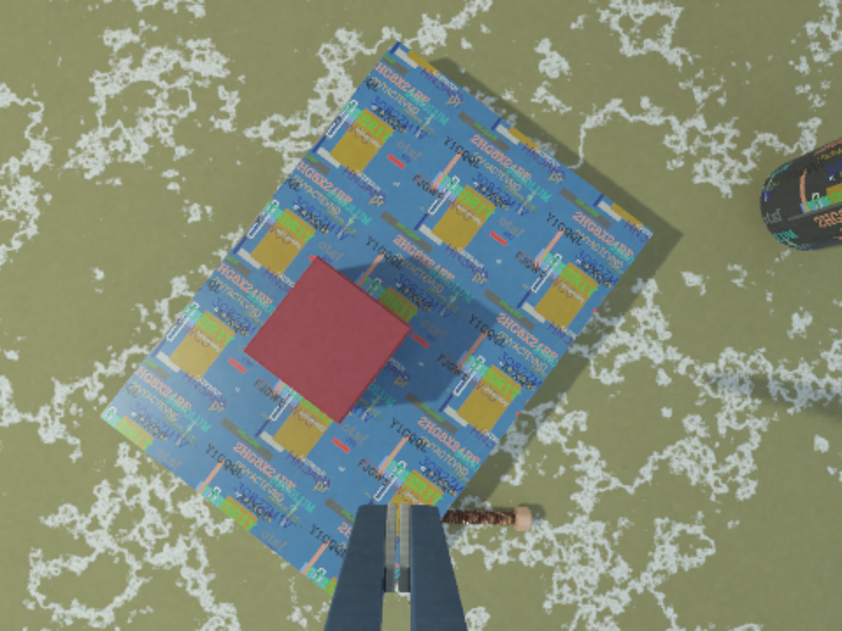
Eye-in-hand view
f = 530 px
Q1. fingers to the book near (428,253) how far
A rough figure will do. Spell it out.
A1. Seventeen centimetres

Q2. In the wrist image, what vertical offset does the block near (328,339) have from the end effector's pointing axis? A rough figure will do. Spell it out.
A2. One centimetre up

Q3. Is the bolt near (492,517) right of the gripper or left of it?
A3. Right

